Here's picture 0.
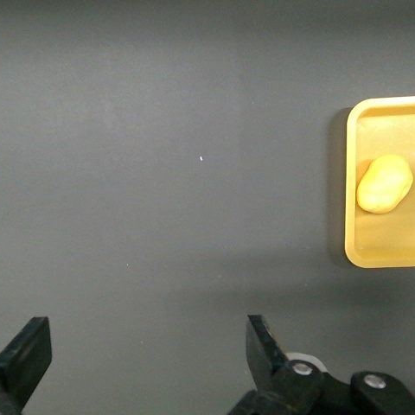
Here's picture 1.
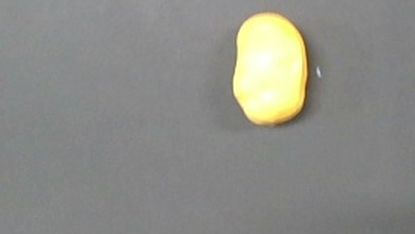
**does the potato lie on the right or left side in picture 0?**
right

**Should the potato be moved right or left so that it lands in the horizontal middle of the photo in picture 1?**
left

